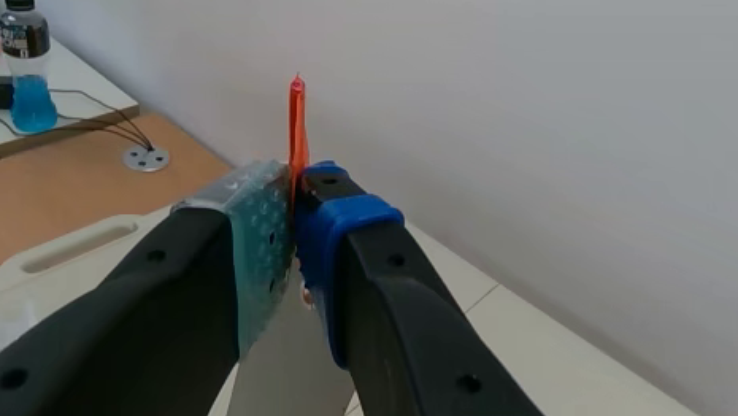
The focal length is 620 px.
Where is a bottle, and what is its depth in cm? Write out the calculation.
Position in the image: (23, 26)
Edges: (8, 64), (46, 58)
Size in the image = √((46 - 8)² + (64 - 58)²) = 38 px
Real size ≈ 5.7 cm
Distance = focal length × real size / size in the image = 620 × 5.7 / 38 = 93.0 cm
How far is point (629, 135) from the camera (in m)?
0.61
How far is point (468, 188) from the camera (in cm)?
76.0
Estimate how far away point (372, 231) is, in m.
0.10
